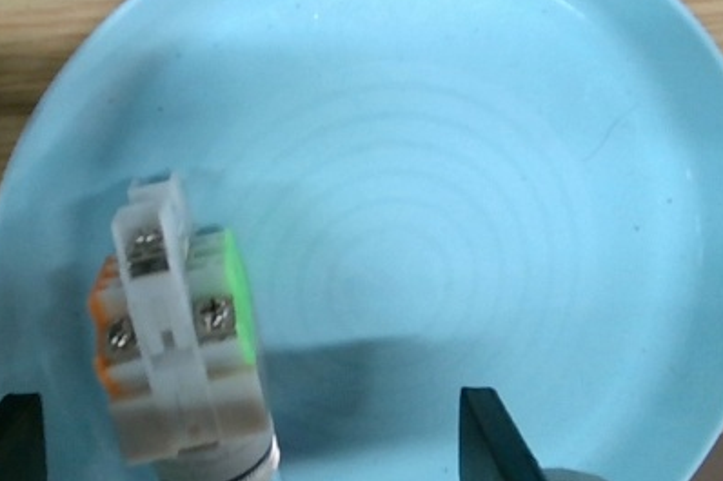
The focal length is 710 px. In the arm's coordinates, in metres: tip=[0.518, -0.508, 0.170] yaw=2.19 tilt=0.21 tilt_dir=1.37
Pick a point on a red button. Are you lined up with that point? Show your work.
Red button: pixel (177, 362)
Where the gripper would land: (255, 406)
Error right in the picture ≈ -0.016 m
Error up in the picture ≈ 0.024 m
Picture right, in the arm's axes = (cos(yaw), sin(yaw)) = (cos(2.19), sin(2.19)) = (-0.580, 0.814)
Picture up, in the arm's axes = (-sin(yaw), cos(yaw)) = (-0.814, -0.580)
Move = error right × picture right + error up × picture up = -0.016 × (-0.580, 0.814) + 0.024 × (-0.814, -0.580) = (-0.010, -0.027) m
Goal = tip + move = (0.518, -0.508) + (-0.010, -0.027) = (0.508, -0.535) m
Length of the move = √((-0.010)² + (-0.027)²) = 0.029 m
Lined up (within 0.02 m)? 0.029 ≥ 0.02, so no
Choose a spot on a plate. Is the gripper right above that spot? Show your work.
Plate: pixel (495, 149)
Where the gripper would land: (255, 406)
Error right in the picture ≈ 0.062 m
Error up in the picture ≈ 0.056 m
Picture right, in the arm's axes = (cos(yaw), sin(yaw)) = (cos(2.19), sin(2.19)) = (-0.580, 0.814)
Picture up, in the arm's axes = (-sin(yaw), cos(yaw)) = (-0.814, -0.580)
Move = error right × picture right + error up × picture up = 0.062 × (-0.580, 0.814) + 0.056 × (-0.814, -0.580) = (-0.082, 0.018) m
Goal = tip + move = (0.518, -0.508) + (-0.082, 0.018) = (0.436, -0.490) m
Length of the move = √((-0.082)² + 0.018²) = 0.084 m
Lined up (within 0.02 m)? 0.084 ≥ 0.02, so no
